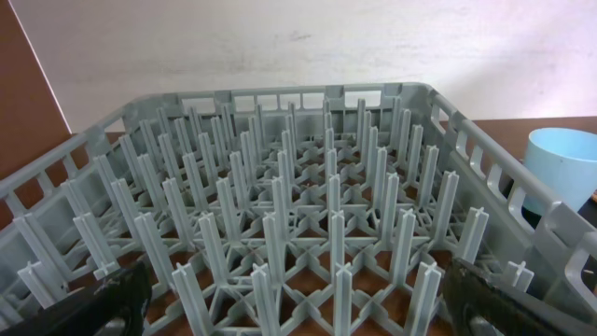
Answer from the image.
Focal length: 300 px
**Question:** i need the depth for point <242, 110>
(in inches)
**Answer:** 22.1in

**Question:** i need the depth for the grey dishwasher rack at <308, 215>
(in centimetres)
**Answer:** 34.3cm

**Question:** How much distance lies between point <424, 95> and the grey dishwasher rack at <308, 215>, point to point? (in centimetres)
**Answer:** 28.5cm

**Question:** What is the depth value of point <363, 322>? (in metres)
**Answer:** 0.243m

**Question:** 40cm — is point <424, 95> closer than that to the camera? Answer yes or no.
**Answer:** No

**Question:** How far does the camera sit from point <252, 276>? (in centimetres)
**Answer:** 19.6cm

